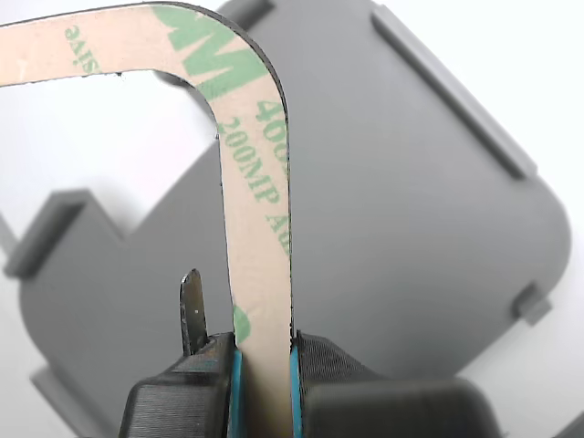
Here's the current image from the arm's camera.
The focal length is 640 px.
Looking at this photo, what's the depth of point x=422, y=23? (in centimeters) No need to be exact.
29

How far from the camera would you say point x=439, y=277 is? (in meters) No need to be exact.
0.26

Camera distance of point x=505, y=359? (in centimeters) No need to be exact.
29

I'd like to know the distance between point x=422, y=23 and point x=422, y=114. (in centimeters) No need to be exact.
7

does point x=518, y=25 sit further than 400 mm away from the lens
No.

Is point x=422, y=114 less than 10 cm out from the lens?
No.

